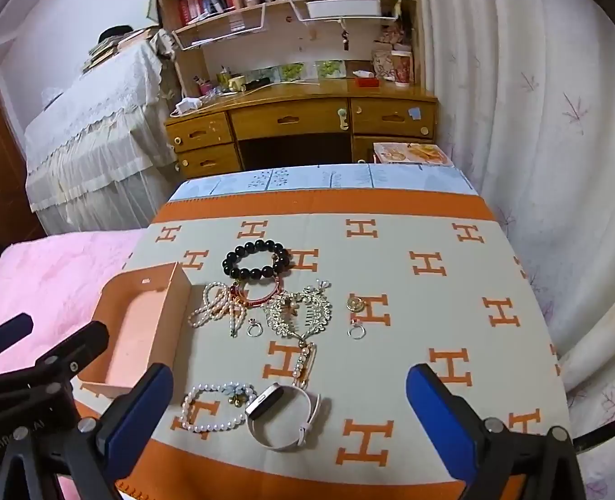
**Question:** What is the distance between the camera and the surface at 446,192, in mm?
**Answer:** ~479 millimeters

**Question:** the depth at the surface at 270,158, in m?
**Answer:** ~1.32 meters

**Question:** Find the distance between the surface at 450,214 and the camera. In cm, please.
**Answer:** ~42 centimeters

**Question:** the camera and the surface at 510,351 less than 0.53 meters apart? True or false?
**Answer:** True

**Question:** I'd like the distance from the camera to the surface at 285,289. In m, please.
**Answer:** ~0.34 meters

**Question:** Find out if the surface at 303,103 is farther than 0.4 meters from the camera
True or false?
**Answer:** True

